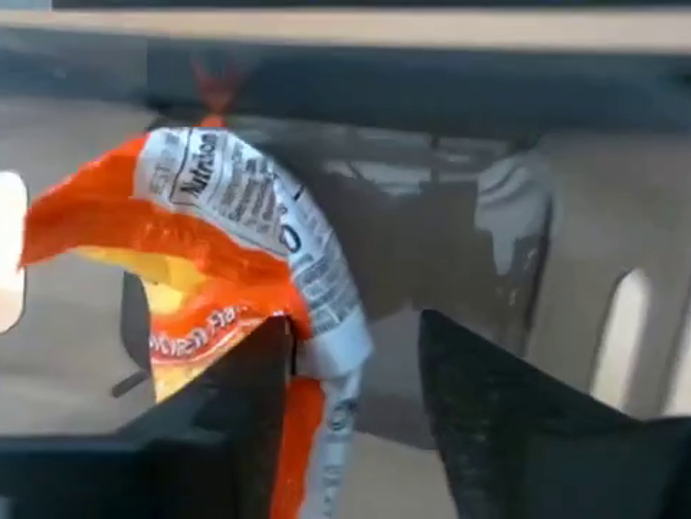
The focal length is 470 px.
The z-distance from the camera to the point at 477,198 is 18 centimeters.
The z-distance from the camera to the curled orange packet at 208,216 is 11 centimeters.
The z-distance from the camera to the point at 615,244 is 17 centimeters.
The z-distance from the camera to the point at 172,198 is 11 centimeters.
